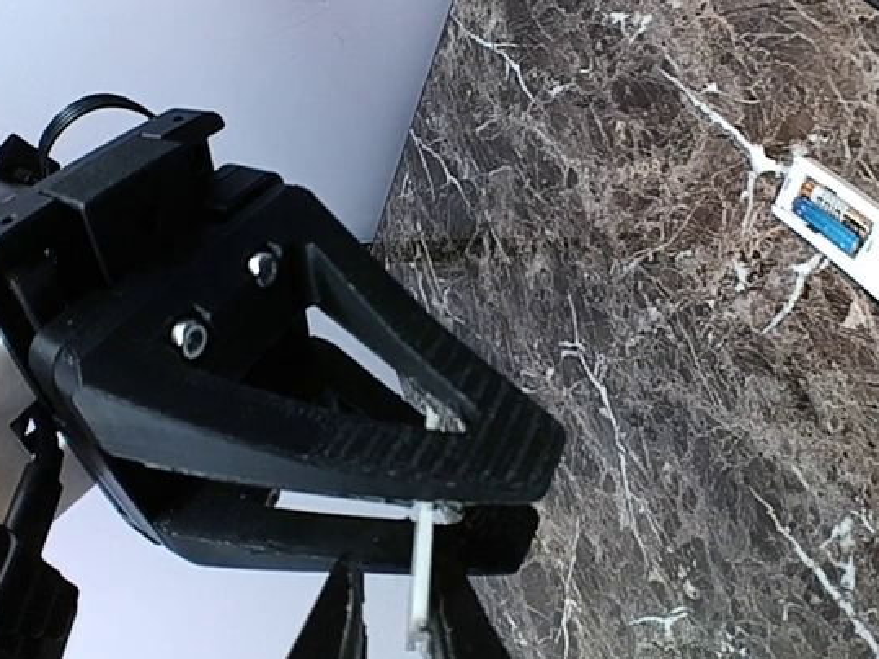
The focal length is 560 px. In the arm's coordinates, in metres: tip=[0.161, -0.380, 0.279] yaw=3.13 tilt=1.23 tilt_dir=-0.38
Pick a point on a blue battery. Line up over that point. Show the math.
Blue battery: pixel (843, 237)
Going straight down, the gripper lands at: (396, 572)
Error right in the picture ≈ -0.035 m (measured parallel to the ground, though from here the point appears right of the landing spot)
Error up in the picture ≈ 0.061 m
Picture right, in the arm's axes = (cos(yaw), sin(yaw)) = (cos(3.13), sin(3.13)) = (-1.000, 0.012)
Picture up, in the arm's axes = (-sin(yaw), cos(yaw)) = (-0.012, -1.000)
Move = error right · picture right + error up · picture up = -0.035 · (-1.000, 0.012) + 0.061 · (-0.012, -1.000) = (0.034, -0.061) m
Goal = tip + move = (0.161, -0.380) + (0.034, -0.061) = (0.195, -0.441) m
Distance to move = √(0.034² + (-0.061)²) = 0.070 m
Lined up already (within 0.02 m)? 0.070 ≥ 0.02, so no
